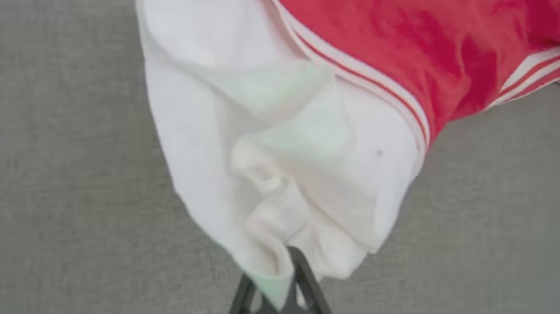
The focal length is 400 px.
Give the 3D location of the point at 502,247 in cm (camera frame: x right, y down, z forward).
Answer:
(12.5, 5.1, 21.9)

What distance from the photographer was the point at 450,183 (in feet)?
0.709

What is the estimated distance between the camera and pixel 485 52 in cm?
19.7

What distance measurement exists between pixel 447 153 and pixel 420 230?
0.147 feet

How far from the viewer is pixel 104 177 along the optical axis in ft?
0.596

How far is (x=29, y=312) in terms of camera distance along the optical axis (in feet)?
0.550

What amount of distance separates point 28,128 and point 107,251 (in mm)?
66

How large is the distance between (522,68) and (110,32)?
21.7 centimetres

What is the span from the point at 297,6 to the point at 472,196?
0.136 metres

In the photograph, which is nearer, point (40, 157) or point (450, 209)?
point (40, 157)

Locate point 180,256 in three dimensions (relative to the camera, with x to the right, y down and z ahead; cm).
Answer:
(-4.7, 4.7, 18.4)

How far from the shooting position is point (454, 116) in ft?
0.718

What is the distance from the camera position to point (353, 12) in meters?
0.184

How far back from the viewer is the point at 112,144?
0.607 ft

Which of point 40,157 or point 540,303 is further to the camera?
point 540,303

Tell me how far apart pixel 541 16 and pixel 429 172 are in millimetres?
107

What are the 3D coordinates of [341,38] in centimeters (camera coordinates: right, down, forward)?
(2.7, -5.2, 18.1)

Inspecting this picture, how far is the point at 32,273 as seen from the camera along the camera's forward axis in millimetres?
170

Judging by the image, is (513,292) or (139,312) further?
(513,292)

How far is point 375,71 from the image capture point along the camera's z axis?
175 mm

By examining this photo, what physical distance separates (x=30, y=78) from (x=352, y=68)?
0.145 metres
